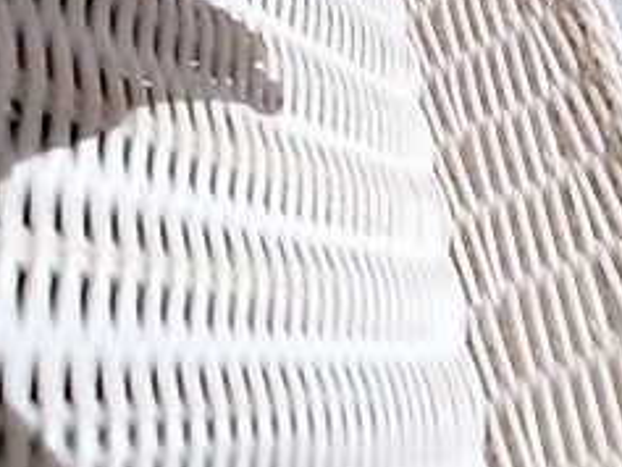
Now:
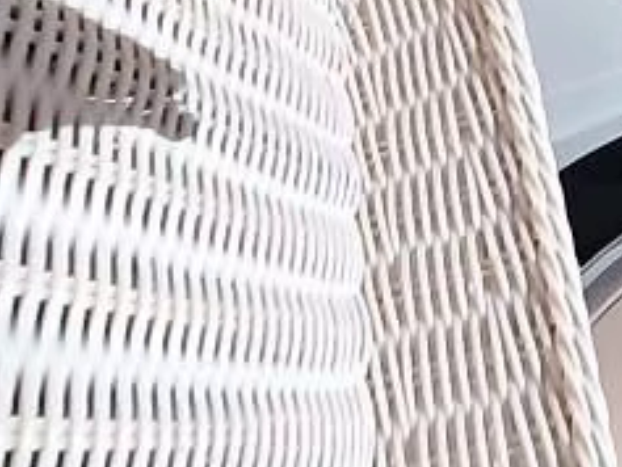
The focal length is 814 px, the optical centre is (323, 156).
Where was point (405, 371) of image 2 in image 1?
[504, 333]
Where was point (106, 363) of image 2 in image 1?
[234, 346]
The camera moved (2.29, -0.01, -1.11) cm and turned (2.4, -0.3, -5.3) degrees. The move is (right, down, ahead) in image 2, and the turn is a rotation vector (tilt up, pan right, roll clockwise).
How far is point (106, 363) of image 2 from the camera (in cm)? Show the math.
Match in image 1: (234, 346)
Lens distortion: small
Without the rotation = (234, 346) rotated by (-2.4, 0.3, 5.3) degrees = (218, 373)
Disparity in x = 218 − 106 = 112 px
Pixels from centre = 218 − 323 = -105 px
Depth = (focal length × move right − pixels from centre × move ahead) ÷ disparity = (814 × 2.29 − (-105) × (-1.11)) ÷ 112 = (1864.06 − 116.55) ÷ 112 = 1747.51 ÷ 112 = 15.6 cm
